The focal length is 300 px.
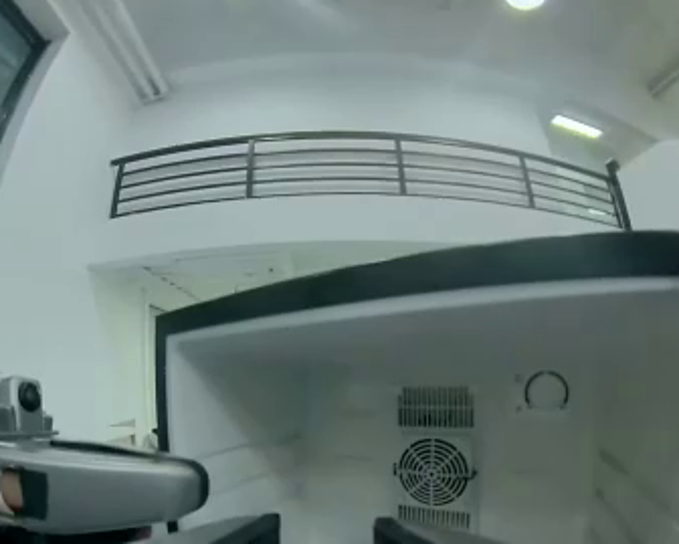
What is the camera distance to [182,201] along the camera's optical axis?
312.3cm

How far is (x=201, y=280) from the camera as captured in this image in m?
4.445

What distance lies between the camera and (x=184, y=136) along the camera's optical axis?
3.453m

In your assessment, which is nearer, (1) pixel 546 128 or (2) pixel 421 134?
(2) pixel 421 134

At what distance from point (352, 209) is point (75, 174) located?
2.785 m

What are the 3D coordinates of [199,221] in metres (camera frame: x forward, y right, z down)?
(2.866, -1.336, -0.537)

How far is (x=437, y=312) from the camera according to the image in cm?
15.2

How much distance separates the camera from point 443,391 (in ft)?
1.044

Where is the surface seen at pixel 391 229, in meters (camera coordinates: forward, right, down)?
(2.936, 0.481, -0.406)

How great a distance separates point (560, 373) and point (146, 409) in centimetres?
445.6

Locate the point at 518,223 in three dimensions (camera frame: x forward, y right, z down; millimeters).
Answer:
(3111, 1884, -597)

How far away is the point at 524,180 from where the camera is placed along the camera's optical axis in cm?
351.5

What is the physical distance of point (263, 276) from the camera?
14.255 feet

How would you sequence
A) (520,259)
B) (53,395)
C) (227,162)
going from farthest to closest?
1. (227,162)
2. (53,395)
3. (520,259)

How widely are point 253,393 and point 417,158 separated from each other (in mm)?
3610

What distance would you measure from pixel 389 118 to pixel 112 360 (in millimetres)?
4251

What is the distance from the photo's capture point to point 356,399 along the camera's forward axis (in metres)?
0.363

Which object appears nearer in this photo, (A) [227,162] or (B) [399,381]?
(B) [399,381]

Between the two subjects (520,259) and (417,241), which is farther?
(417,241)

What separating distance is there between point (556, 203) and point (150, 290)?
5.466 m

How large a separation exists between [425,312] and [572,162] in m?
5.794

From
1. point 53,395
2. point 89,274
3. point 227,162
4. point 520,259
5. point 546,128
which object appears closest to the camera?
point 520,259

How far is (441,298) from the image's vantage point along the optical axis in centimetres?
14.6
